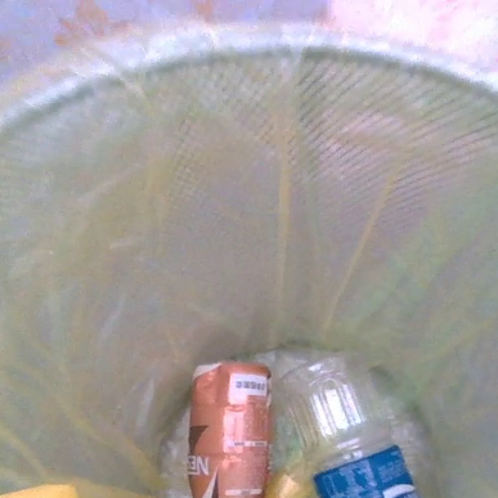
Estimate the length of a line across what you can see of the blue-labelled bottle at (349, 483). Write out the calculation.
True span ~ 5.9 cm
Opposite edges: (319, 495), (403, 462)
Span in pixels = sqrt((403 - 319)**2 + (495 - 462)**2) = 90 px
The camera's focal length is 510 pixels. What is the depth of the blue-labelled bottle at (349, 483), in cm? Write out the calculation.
Depth = focal length * true span / span in pixels = 510 * 5.9 / 90 = 33.4 cm
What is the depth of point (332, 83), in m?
0.173
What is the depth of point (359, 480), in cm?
31.7
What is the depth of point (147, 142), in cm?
17.7
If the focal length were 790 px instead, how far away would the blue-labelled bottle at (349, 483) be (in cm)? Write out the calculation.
Depth = focal length * true span / span in pixels = 790 * 5.9 / 90 = 51.8 cm
